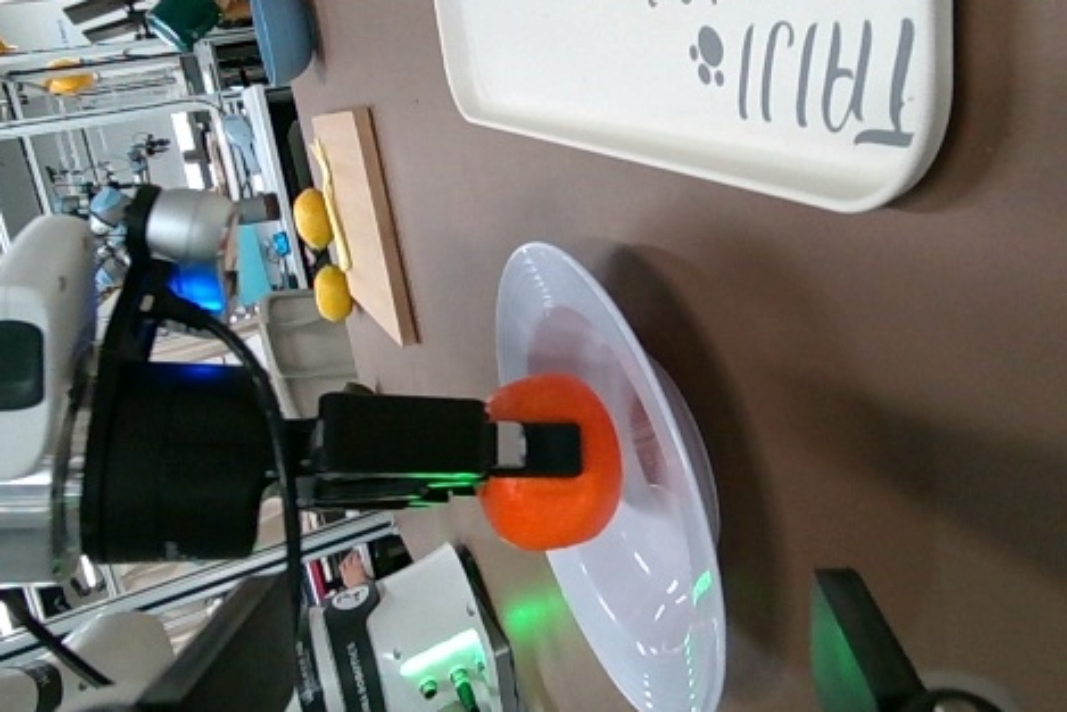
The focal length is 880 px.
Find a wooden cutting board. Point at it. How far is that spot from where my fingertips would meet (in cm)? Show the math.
Where the fingertips would meet: pixel (554, 583), depth: about 16.4 cm
Wooden cutting board: pixel (346, 133), depth: about 89.0 cm
Forward = object depth - fingertip depth = 89.0 - 16.4 = 72.6 cm
Right of the fingertips: about -25.8 cm
Down from the fingertips: about -19.1 cm
Distance = sqrt(forward^2 + right^2 + down^2) = sqrt(72.6^2 + (-25.8)^2 + (-19.1)^2) = 79.4 cm
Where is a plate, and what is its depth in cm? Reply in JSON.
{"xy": [640, 588], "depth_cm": 41.6}
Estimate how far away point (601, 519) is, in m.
0.389
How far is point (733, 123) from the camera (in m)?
0.283
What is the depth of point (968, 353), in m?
0.216
